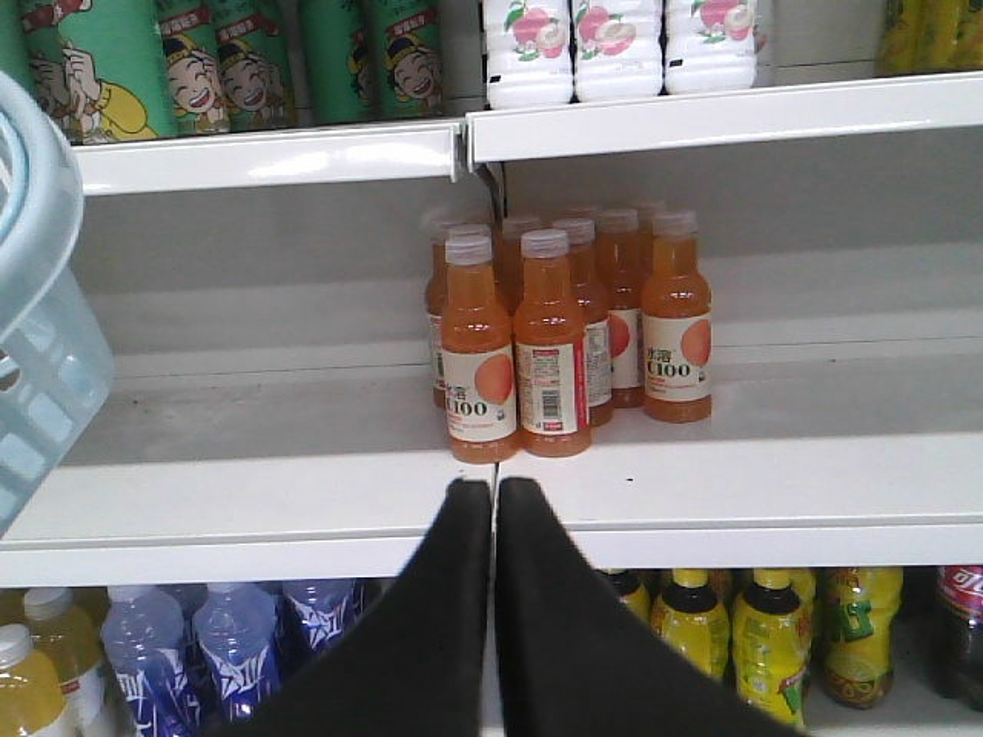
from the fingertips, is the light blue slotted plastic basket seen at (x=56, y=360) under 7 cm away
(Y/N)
N
